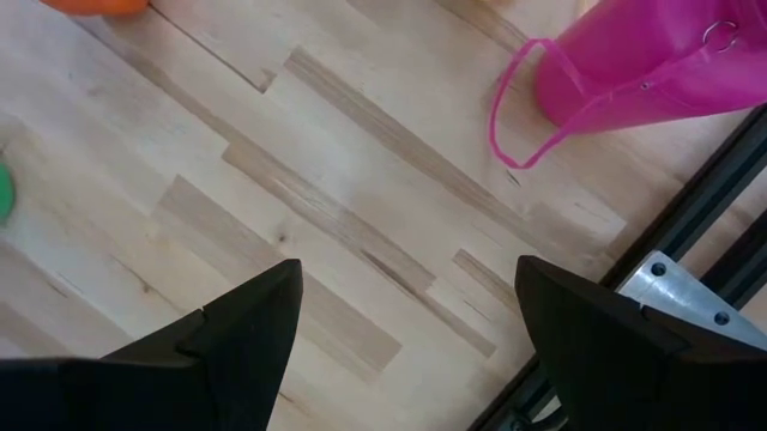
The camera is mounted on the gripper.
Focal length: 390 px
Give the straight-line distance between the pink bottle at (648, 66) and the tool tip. about 5.0 in
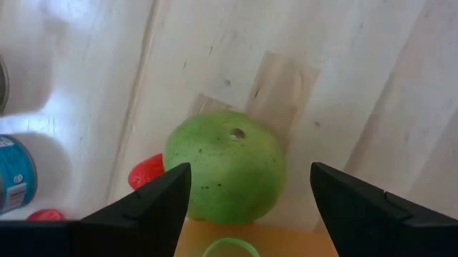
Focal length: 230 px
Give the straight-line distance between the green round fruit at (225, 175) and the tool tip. about 0.7 in
